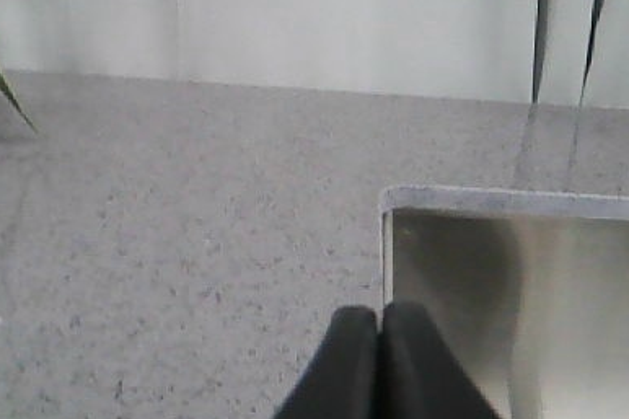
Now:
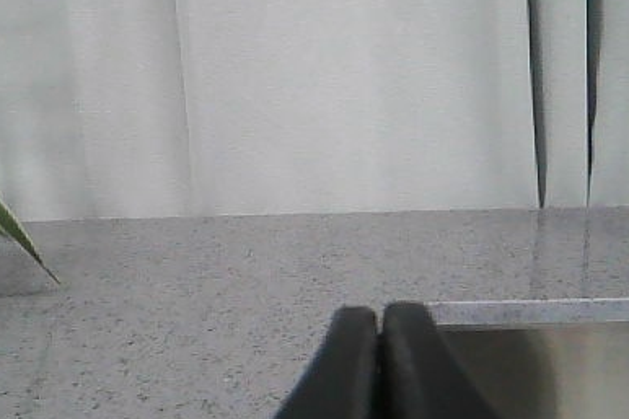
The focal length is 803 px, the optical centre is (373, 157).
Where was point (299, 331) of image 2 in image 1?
[281, 202]
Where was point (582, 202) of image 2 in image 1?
[575, 101]
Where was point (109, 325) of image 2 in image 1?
[89, 178]
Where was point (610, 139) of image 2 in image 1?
[612, 38]
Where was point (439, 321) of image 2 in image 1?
[422, 205]
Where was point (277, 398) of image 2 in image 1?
[257, 264]
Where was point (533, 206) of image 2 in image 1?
[526, 100]
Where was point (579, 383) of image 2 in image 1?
[554, 276]
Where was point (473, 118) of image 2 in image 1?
[475, 3]
